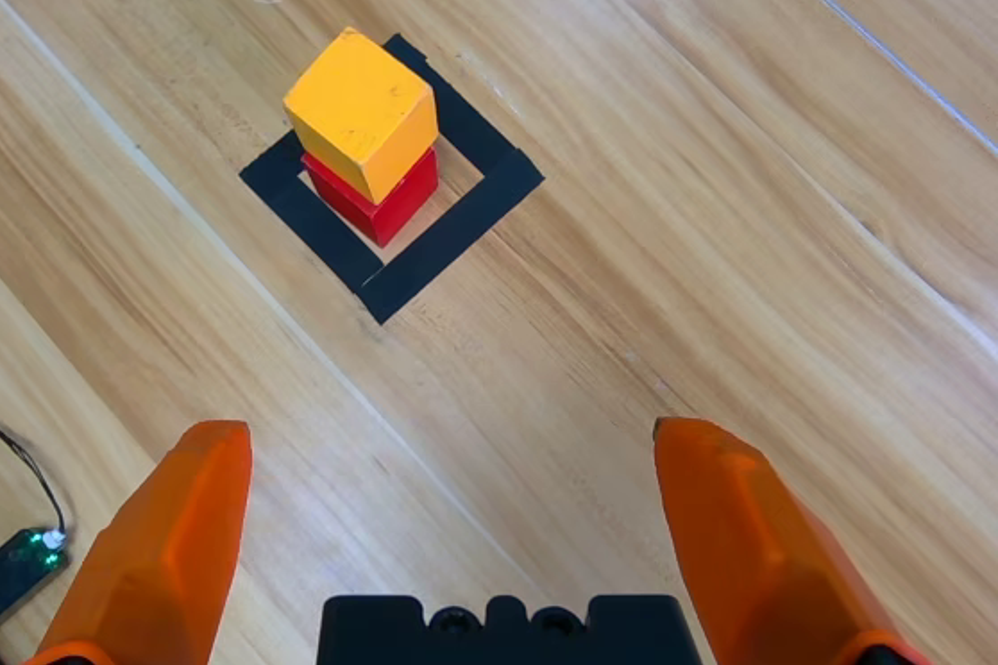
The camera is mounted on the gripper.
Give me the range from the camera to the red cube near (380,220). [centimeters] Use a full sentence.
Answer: From the lens, the red cube near (380,220) is about 30.1 centimeters away.
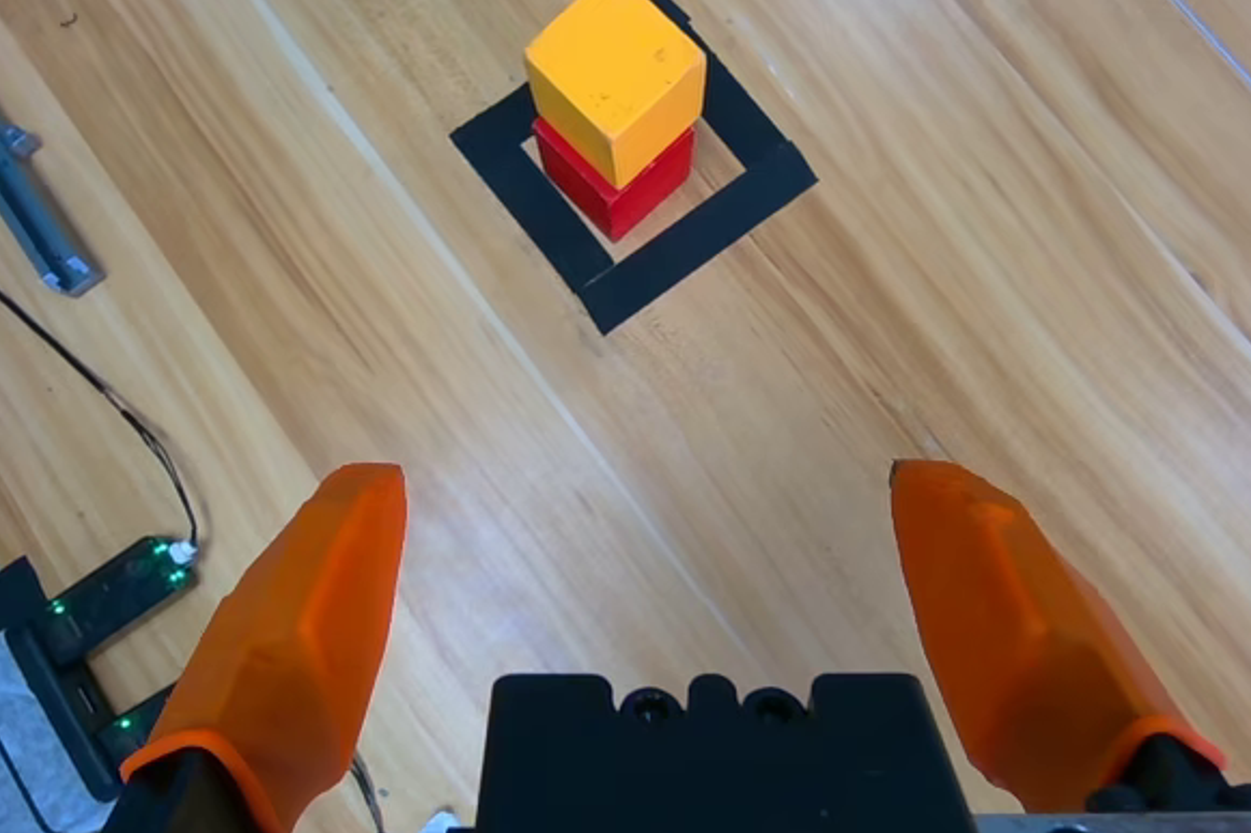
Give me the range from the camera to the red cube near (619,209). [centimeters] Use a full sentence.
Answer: From the lens, the red cube near (619,209) is about 29.7 centimeters away.
